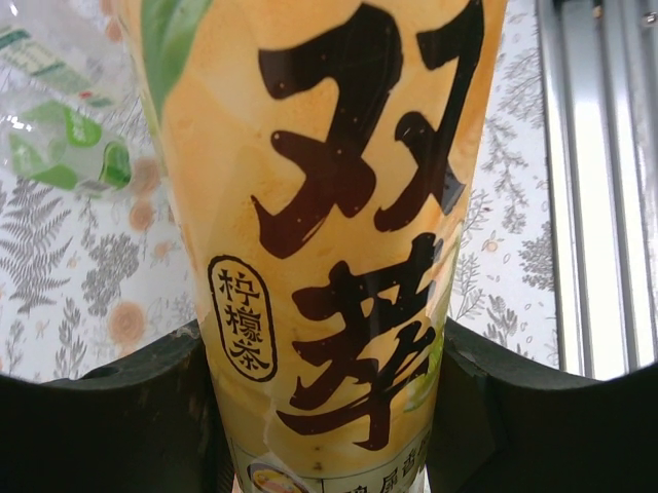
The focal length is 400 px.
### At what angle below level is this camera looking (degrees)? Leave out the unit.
75

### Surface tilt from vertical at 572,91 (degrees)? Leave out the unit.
90

